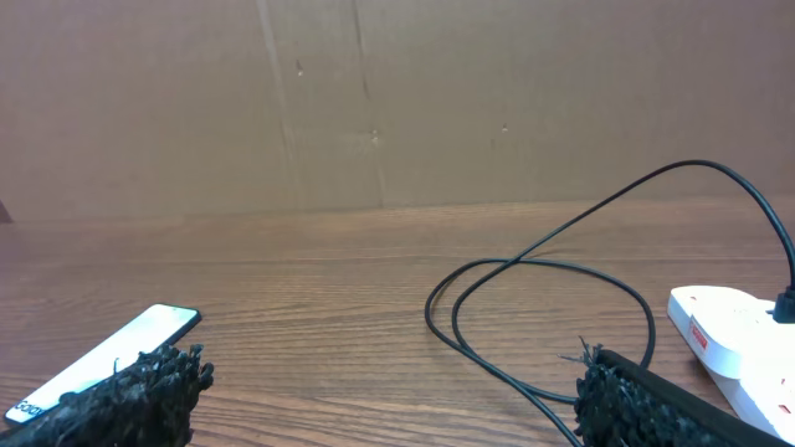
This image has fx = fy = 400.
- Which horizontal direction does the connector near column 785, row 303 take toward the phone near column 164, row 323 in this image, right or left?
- left
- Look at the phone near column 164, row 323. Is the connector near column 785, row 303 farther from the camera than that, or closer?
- closer
